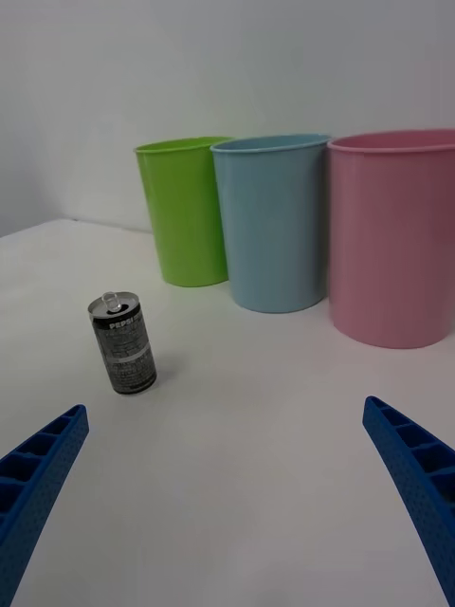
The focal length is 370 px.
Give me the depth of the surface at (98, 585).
9.7 in
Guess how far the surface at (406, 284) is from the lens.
15.3 in
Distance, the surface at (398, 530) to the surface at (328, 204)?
14.4 in
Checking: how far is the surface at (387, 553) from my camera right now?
9.7 in
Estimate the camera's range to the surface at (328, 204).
19.0 in
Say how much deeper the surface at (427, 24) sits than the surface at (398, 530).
6.9 in
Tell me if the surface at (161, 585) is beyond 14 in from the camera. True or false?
false
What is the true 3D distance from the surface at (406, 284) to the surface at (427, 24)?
12.3 in
